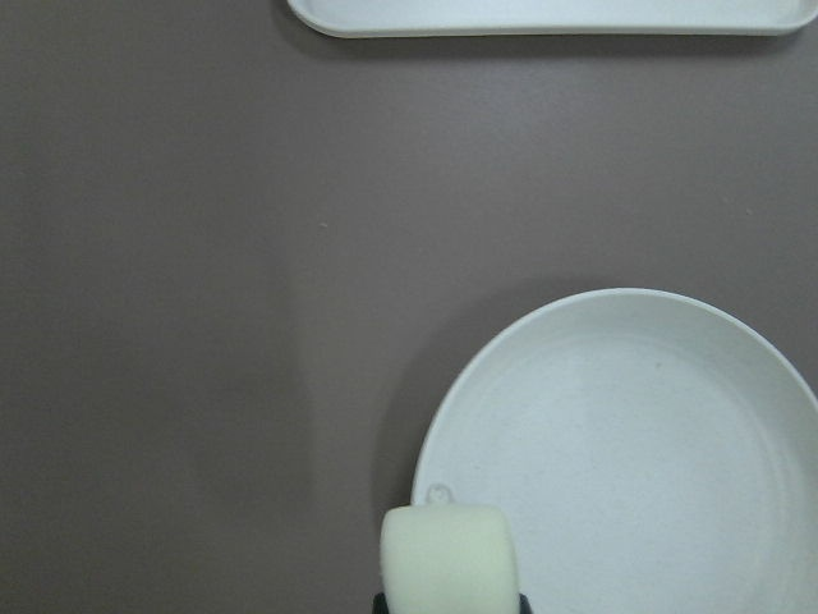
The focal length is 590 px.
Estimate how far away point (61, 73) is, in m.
0.289
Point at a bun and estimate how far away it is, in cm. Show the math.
Location: (447, 558)
Opposite edges: (381, 558), (515, 558)
Size in pixels = 515 − 381 = 134 px
Actual size ≈ 2.9 cm
Distance from the camera = focal length × actual size ÷ size in pixels = 590 × 2.9 ÷ 134 = 12.8 cm
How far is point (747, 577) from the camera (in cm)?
27.1
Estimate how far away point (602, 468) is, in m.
0.276
